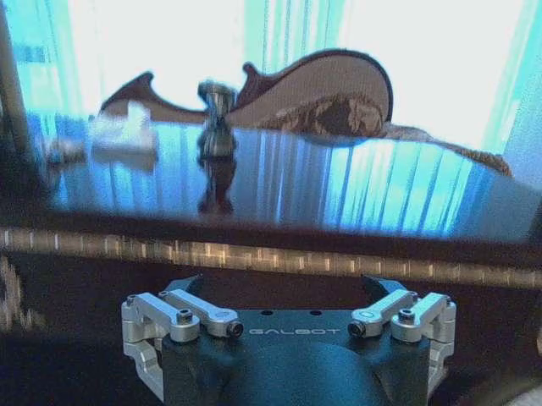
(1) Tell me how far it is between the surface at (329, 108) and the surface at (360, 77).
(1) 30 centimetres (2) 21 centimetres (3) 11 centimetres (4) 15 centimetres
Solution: 1
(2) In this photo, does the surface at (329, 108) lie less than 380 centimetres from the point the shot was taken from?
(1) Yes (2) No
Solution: 1
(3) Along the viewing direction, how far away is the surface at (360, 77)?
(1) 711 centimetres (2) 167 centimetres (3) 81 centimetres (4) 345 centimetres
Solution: 2
